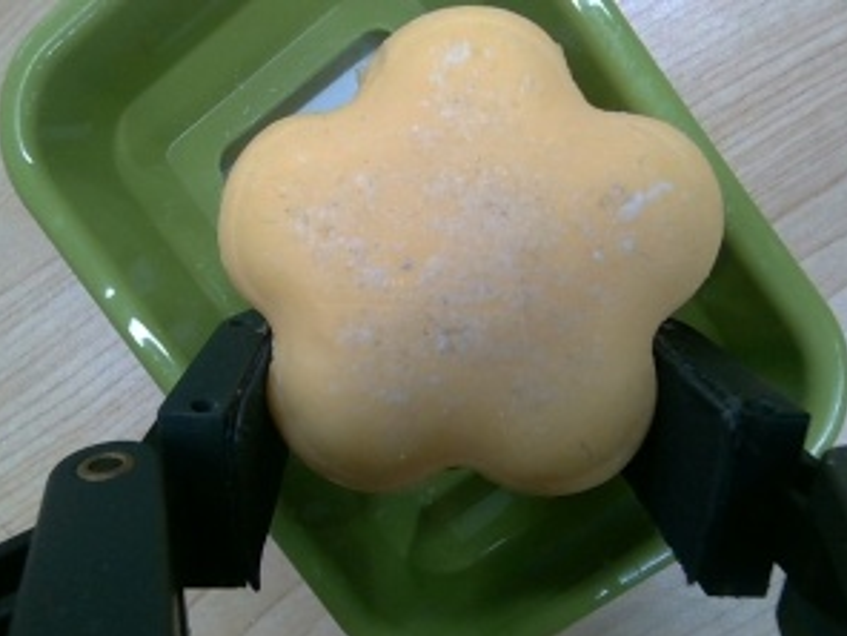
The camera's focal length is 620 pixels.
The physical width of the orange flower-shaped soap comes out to 0.06 meters.
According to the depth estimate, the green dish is 0.12 meters from the camera.
